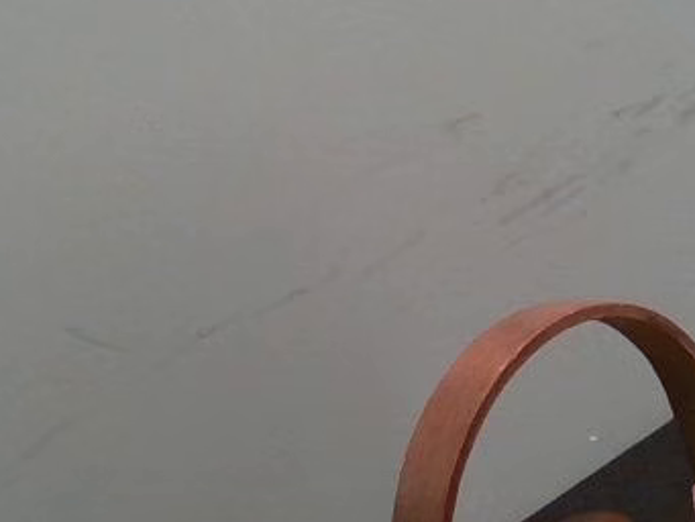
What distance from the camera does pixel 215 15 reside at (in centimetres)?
36.7

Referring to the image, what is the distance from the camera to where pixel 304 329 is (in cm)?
39.6

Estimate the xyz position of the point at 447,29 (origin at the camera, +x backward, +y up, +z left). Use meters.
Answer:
(-0.398, 0.112, -0.048)

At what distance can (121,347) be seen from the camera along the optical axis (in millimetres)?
373

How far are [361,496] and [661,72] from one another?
0.901 feet

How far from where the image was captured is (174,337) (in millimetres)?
379

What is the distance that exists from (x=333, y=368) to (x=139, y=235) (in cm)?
11.4

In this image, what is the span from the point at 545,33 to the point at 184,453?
0.904 feet

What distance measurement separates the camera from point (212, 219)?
37.8cm

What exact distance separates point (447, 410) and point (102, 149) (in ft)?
0.804

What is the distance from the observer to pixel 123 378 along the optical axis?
375 millimetres

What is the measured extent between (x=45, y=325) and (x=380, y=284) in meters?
0.159

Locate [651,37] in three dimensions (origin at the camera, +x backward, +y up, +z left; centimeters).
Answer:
(-43.2, 11.7, -15.9)

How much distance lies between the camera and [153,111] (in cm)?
36.5

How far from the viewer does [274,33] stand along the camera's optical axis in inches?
14.77

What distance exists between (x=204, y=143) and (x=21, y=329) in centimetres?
11.8

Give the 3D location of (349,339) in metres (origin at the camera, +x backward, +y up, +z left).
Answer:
(-0.403, -0.039, -0.001)

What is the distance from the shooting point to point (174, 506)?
1.280 feet
